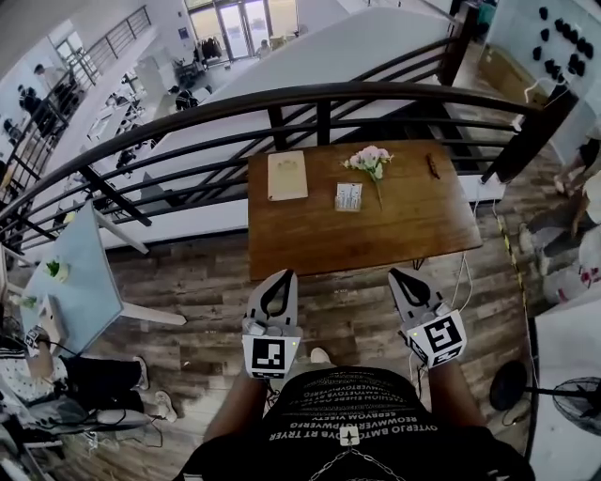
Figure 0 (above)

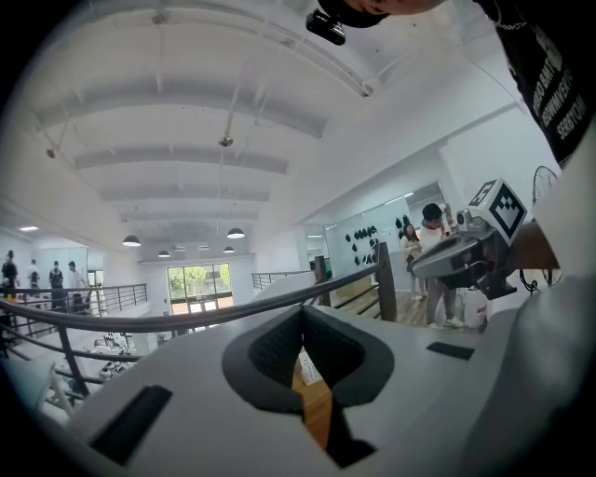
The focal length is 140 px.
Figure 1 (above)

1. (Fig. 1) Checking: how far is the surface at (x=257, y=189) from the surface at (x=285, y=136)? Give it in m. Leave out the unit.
2.22
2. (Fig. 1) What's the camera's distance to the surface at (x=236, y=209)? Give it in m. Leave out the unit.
5.09
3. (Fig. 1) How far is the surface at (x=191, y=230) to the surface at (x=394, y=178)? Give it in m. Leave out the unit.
6.92
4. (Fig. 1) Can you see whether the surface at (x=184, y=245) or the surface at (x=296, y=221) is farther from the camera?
surface at (x=184, y=245)
